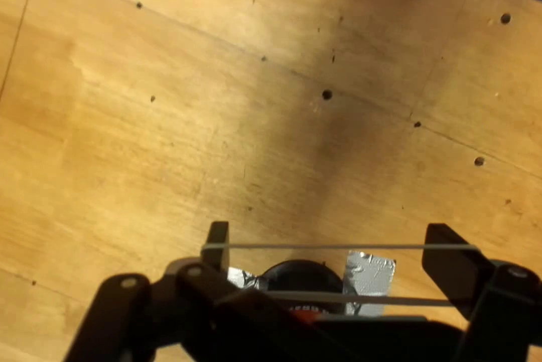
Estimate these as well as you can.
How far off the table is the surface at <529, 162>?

Its height is 0.0 cm.

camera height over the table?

It's 36.1 cm up.

